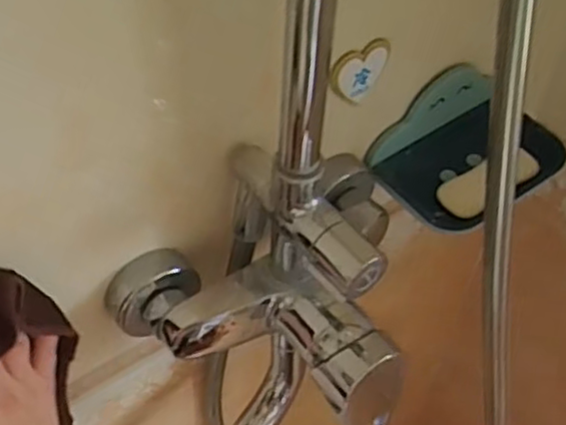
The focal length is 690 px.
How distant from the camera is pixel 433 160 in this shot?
52.8 centimetres

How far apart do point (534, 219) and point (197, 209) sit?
41.6 centimetres

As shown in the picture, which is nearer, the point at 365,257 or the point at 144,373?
the point at 365,257

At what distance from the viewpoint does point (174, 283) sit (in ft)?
1.414

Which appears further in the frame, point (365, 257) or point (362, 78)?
point (362, 78)

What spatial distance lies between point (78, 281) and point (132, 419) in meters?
0.194

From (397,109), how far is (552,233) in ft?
0.949

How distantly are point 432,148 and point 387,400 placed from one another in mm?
617

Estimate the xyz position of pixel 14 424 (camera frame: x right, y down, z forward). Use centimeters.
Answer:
(-14.7, 11.6, 37.5)

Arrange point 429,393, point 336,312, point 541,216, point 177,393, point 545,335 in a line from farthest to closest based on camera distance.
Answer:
point 429,393 → point 545,335 → point 541,216 → point 177,393 → point 336,312

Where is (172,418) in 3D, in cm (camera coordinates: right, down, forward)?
(-9.6, 17.9, 59.8)

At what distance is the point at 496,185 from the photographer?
359mm

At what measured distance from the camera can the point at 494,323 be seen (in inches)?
16.92

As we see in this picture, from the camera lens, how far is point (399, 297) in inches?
30.19

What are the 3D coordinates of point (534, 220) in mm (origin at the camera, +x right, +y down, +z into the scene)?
(255, 8, 711)

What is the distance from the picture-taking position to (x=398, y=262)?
0.704 m

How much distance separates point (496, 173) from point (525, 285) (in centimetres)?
46.3

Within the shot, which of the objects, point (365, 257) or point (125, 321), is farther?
point (125, 321)

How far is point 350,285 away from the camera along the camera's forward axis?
0.355 m

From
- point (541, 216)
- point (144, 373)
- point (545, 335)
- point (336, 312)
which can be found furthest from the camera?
point (545, 335)

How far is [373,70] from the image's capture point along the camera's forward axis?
1.442 ft

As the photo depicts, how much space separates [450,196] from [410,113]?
0.219ft

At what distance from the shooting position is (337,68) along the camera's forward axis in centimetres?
42.7
